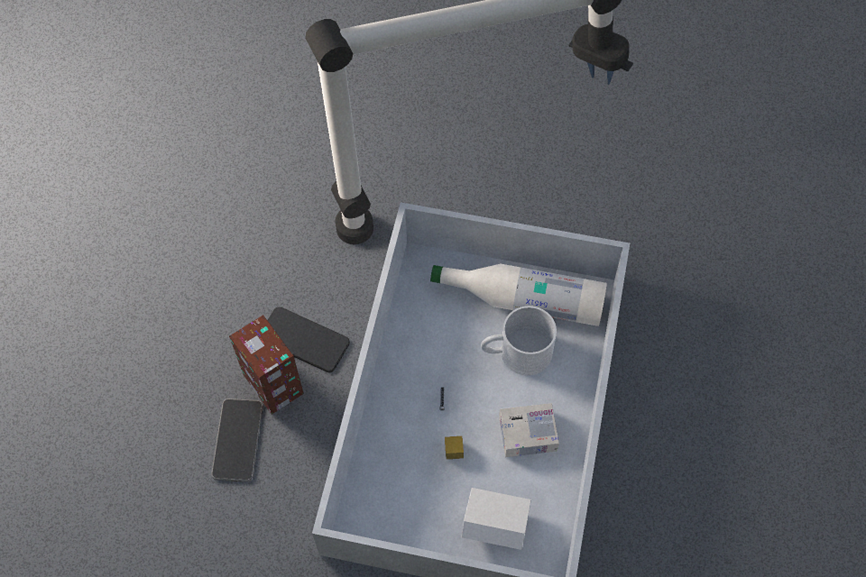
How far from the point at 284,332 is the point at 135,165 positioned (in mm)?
466

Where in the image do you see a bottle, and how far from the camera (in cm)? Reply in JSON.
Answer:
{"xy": [529, 290], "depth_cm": 208.3}

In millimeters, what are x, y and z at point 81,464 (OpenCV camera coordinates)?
(-583, 292, 2025)

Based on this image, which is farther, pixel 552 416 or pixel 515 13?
pixel 552 416

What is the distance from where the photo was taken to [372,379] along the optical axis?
6.850 feet

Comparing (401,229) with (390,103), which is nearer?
(401,229)

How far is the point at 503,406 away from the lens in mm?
2062

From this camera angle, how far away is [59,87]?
238.9 centimetres

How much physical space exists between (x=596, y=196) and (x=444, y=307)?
36.6cm

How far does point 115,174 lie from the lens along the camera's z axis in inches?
90.25

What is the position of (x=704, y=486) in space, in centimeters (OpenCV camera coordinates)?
(44.5, 32.4, 199.6)

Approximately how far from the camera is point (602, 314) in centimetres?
214.1

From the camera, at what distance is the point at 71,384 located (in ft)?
6.866

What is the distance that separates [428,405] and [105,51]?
998mm

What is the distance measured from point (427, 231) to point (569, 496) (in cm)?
52.8

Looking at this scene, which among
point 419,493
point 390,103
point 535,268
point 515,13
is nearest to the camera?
point 515,13

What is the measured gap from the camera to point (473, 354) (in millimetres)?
2107

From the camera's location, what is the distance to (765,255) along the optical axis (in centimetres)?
219.6
